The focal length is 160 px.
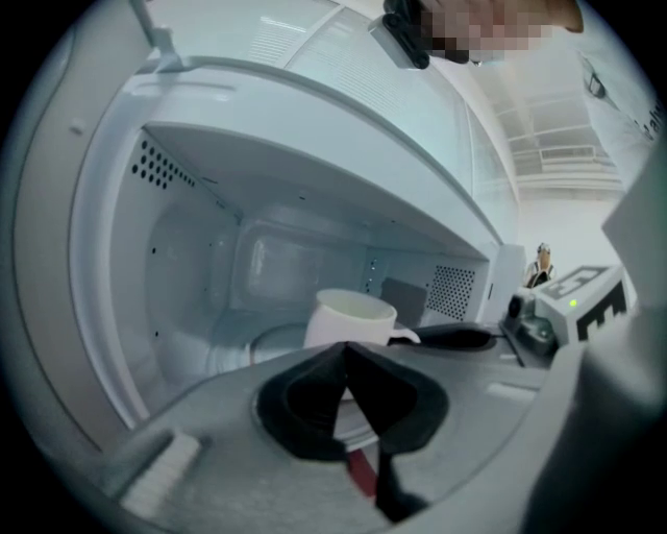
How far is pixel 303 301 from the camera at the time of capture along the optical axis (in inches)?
15.69

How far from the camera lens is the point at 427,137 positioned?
59.2 cm

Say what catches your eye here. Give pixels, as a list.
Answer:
- open microwave [187, 208]

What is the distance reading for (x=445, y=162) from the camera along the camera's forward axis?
25.91 inches

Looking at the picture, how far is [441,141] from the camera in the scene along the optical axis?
636 mm
